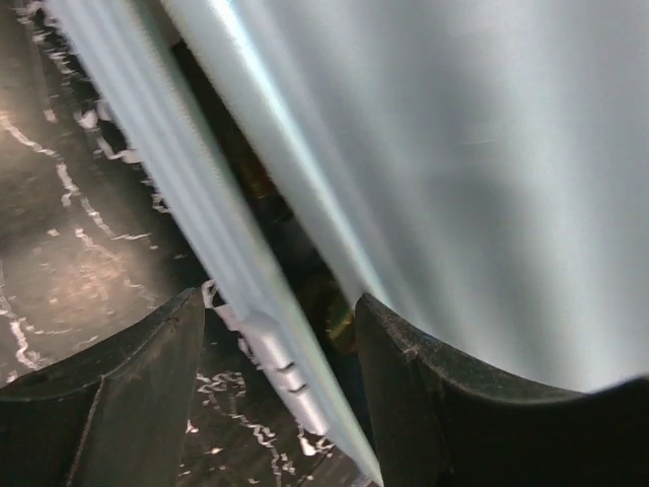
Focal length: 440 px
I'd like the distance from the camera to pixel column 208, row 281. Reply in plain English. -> Pixel column 208, row 281 has a depth from the camera of 0.299 metres.
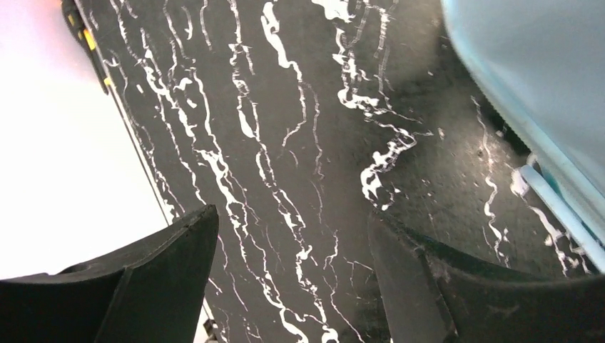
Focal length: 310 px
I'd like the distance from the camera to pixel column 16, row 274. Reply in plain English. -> Pixel column 16, row 274 has a depth from the camera of 0.290 metres.
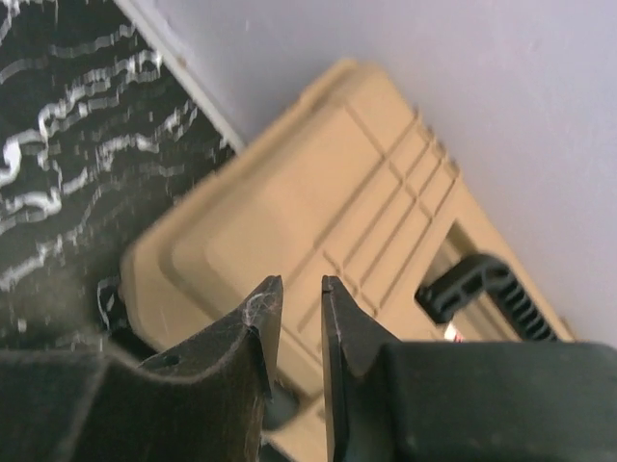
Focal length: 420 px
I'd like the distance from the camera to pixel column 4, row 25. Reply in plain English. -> Pixel column 4, row 25 has a depth from the camera of 0.363 metres.
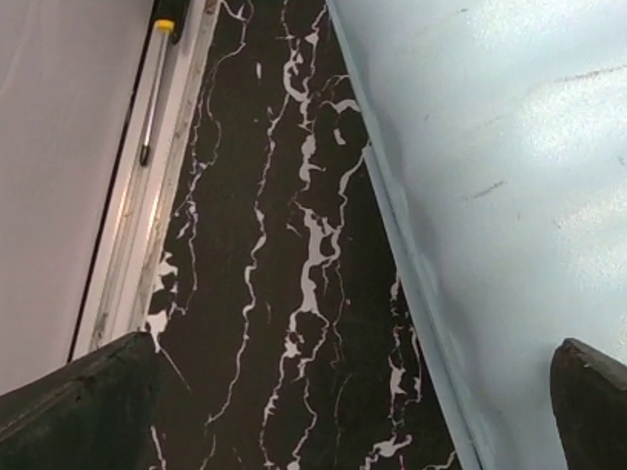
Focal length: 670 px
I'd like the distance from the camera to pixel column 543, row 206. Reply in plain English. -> Pixel column 543, row 206 has a depth from the camera of 0.157 metres.
